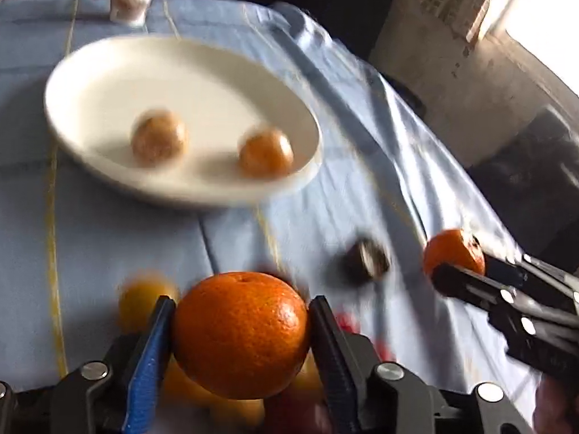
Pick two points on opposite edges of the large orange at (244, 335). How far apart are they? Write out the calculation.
Real size: about 4.1 cm
Opposite edges: (172, 335), (308, 335)
Size in the image = 308 - 172 = 136 px
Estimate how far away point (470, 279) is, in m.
0.167
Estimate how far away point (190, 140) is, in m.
0.303
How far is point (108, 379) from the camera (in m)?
0.070
